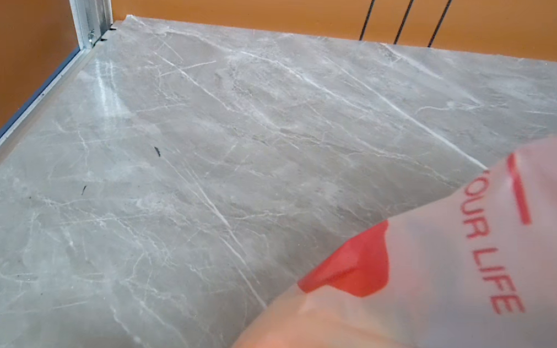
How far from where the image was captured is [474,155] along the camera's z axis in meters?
0.344

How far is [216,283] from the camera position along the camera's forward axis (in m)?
0.217

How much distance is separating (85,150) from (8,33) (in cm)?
16.5

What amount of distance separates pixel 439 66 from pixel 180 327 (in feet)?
1.205

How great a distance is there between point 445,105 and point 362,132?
9.3cm

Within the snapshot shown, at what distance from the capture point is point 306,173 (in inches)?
11.69

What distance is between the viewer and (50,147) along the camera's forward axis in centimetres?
26.8

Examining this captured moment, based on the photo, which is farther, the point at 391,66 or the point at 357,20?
the point at 357,20

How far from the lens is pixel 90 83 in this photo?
33.6cm

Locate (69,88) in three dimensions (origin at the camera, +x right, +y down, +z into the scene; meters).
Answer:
(-0.203, -0.080, 0.325)

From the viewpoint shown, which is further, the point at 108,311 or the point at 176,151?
the point at 176,151

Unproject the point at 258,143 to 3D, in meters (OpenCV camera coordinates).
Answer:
(-0.019, -0.023, 0.313)

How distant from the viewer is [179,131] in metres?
0.308

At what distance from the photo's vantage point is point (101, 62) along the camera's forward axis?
1.199 feet

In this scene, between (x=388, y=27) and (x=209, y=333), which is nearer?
(x=209, y=333)

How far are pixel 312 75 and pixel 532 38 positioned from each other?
0.799ft

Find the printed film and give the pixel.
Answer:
(483, 322)

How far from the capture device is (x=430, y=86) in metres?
0.410
